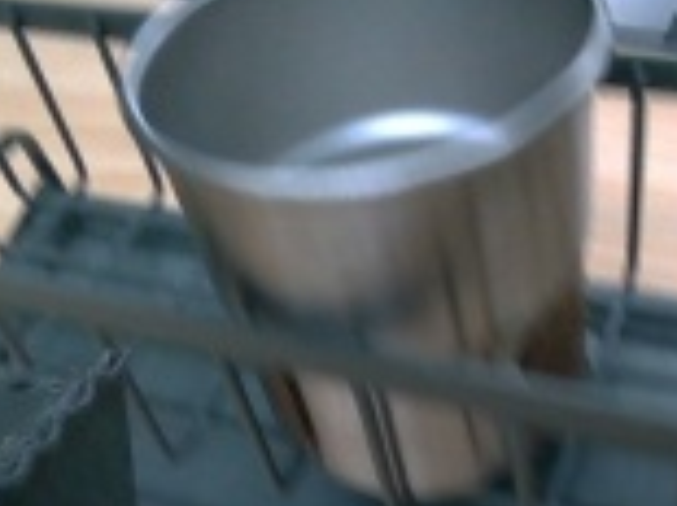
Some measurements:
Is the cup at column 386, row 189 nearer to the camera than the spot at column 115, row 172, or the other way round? The cup at column 386, row 189.
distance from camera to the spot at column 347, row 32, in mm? 208 mm.
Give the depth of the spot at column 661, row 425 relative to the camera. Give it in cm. 12.5 cm.
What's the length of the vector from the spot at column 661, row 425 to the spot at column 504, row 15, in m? 0.100 m.
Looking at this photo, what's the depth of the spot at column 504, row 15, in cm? 19.4 cm.
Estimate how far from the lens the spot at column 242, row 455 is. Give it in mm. 237 mm.
